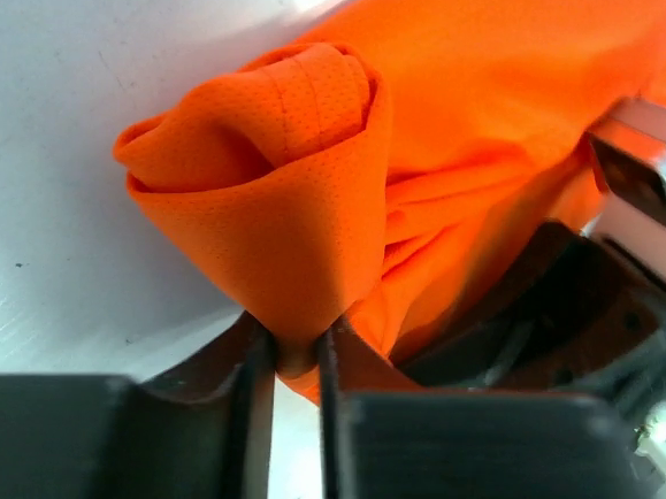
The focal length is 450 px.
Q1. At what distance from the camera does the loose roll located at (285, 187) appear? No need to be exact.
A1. 85 mm or so.

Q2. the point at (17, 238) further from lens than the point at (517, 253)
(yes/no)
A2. no

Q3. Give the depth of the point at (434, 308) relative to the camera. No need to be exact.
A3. 200 mm.

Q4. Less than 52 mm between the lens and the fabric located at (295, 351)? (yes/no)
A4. no

